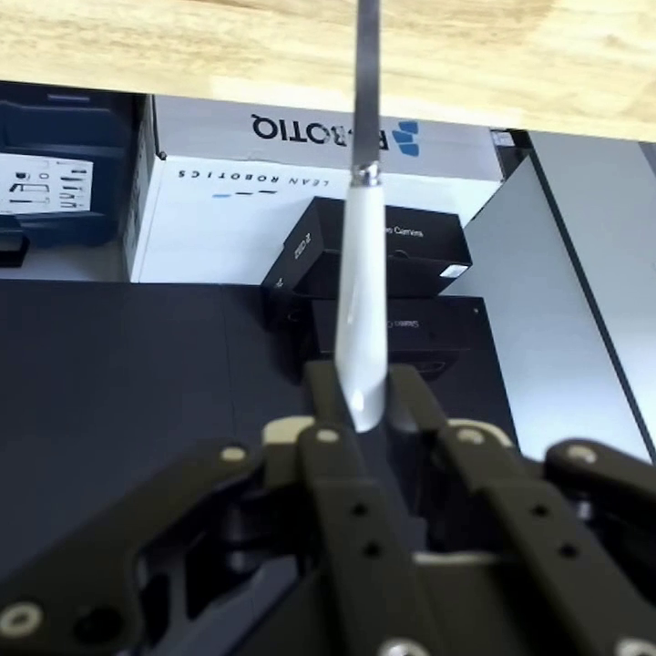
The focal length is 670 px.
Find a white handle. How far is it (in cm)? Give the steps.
Position in the image: (360, 349)
Endpoints: (360, 187), (360, 432)
Apparent span = 432 − 187 = 245 px
Real span ≈ 5.9 cm
Depth = focal length × real span / apparent span = 670 × 5.9 / 245 = 16.1 cm
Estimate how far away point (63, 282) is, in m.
0.881
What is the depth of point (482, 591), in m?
0.090
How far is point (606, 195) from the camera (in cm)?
133.1
